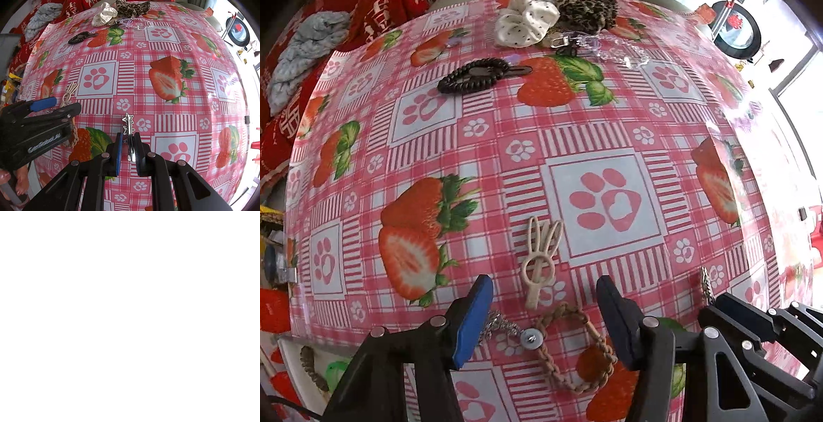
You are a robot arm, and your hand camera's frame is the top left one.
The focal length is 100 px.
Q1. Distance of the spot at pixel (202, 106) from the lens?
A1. Close to 12.3 centimetres.

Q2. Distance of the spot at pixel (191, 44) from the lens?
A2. Close to 14.6 centimetres.

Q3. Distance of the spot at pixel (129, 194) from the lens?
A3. Close to 11.2 centimetres.

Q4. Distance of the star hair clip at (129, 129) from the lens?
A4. Close to 12.5 centimetres.

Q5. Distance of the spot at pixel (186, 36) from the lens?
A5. Close to 15.3 centimetres.

